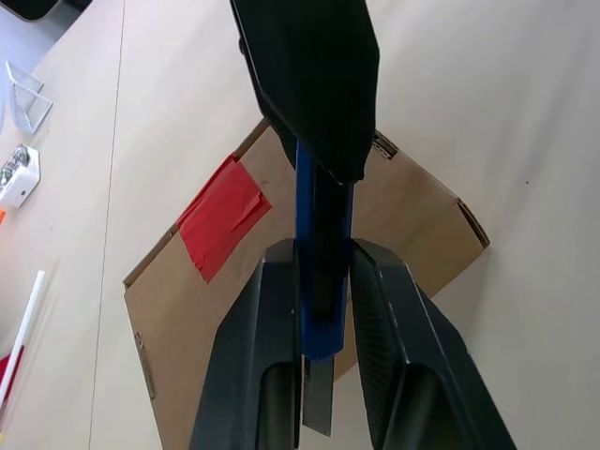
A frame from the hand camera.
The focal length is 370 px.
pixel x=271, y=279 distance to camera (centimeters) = 7
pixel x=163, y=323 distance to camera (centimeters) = 17
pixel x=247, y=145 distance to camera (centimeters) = 18
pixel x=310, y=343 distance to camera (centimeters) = 10
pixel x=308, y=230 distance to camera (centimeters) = 9
